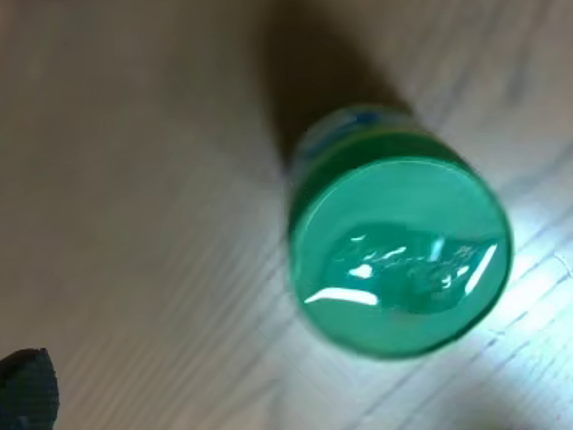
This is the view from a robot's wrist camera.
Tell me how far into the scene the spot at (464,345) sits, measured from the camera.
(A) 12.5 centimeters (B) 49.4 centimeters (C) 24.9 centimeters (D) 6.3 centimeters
(C) 24.9 centimeters
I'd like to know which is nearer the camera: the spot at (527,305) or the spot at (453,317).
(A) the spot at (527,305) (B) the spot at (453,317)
(B) the spot at (453,317)
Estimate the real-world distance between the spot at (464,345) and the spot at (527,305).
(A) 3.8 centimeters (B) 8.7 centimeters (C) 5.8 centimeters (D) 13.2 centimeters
(A) 3.8 centimeters
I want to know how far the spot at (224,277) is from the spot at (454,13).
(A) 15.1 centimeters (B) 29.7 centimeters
(A) 15.1 centimeters
